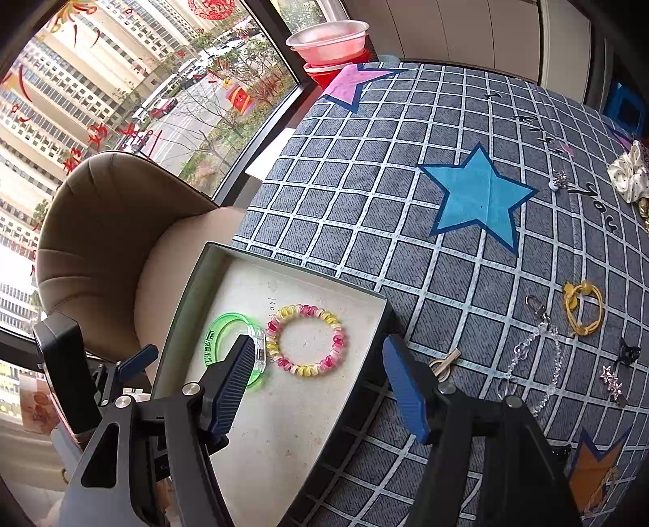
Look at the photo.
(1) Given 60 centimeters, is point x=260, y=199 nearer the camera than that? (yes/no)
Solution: Yes
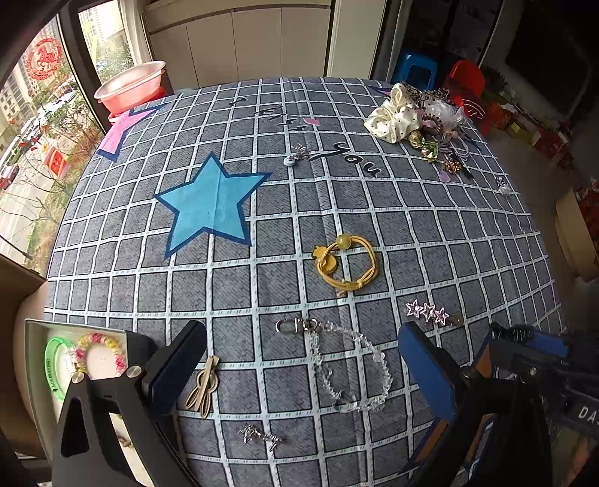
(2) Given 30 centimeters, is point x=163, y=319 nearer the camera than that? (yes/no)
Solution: Yes
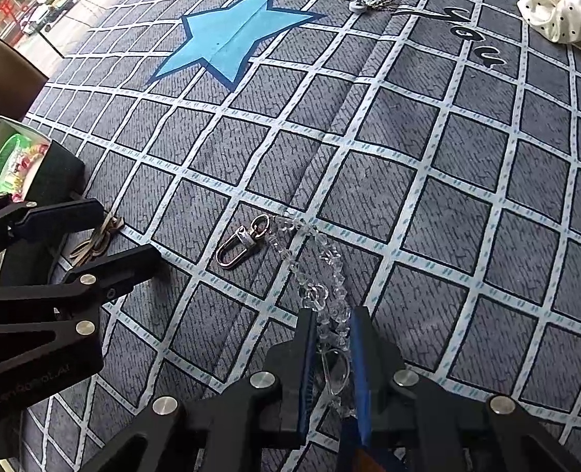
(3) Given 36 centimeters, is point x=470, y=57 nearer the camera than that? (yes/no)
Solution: Yes
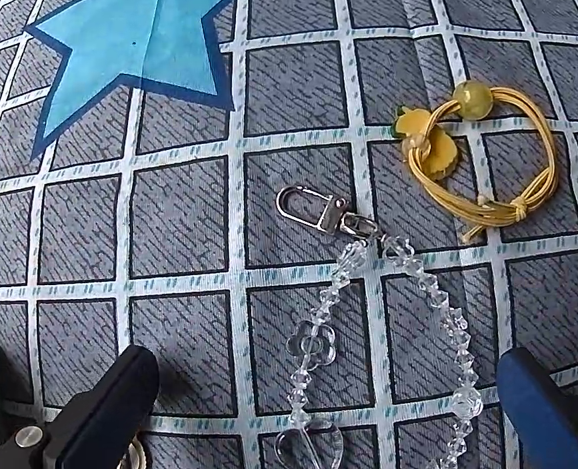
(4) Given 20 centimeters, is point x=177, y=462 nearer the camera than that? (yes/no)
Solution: Yes
